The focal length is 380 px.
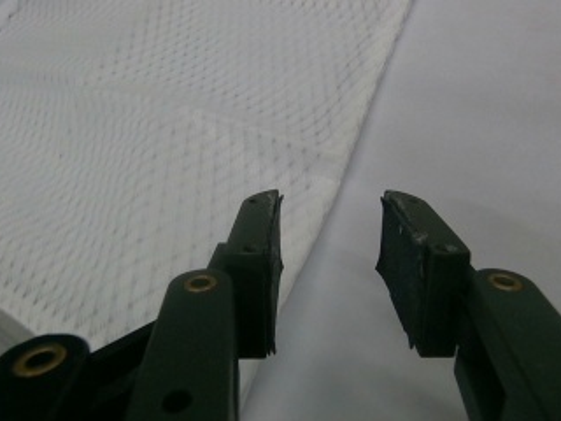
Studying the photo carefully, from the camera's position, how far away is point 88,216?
184 millimetres

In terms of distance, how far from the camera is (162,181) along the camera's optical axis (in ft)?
0.591

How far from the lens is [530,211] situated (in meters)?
0.124

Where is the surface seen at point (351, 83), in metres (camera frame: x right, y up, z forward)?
(0.033, 0.059, 0.174)

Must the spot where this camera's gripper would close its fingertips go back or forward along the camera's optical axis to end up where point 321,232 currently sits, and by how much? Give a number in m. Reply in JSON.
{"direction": "forward", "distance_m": 0.032}

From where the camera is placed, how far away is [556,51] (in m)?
0.149

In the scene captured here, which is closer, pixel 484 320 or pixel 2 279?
pixel 484 320

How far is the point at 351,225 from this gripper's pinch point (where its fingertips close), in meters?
0.031

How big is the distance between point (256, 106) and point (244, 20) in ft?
0.227

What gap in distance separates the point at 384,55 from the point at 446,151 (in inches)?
2.42

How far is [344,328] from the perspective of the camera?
12.5cm

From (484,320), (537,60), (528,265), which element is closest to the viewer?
(484,320)

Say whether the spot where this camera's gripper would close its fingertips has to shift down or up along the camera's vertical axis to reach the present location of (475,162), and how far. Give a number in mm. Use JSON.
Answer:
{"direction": "up", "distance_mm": 25}

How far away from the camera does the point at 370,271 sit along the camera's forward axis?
13.1 centimetres

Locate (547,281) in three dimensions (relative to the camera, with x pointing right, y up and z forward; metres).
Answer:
(0.084, -0.022, 0.113)

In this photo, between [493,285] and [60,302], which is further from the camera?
[60,302]

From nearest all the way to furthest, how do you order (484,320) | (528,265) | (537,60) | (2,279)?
(484,320)
(528,265)
(537,60)
(2,279)

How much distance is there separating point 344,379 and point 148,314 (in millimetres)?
78

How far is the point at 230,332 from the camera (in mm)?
58

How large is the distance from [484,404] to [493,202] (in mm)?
88

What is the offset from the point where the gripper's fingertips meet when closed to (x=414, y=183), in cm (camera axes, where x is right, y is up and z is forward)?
(3.4, 1.7, 3.1)

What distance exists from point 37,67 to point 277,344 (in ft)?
0.816

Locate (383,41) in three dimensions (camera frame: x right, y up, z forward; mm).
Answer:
(50, 82, 180)

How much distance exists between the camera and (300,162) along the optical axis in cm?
16.2

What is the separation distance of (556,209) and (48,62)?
29.8cm

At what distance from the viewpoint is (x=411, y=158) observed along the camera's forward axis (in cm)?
14.7

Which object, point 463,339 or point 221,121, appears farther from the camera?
point 221,121
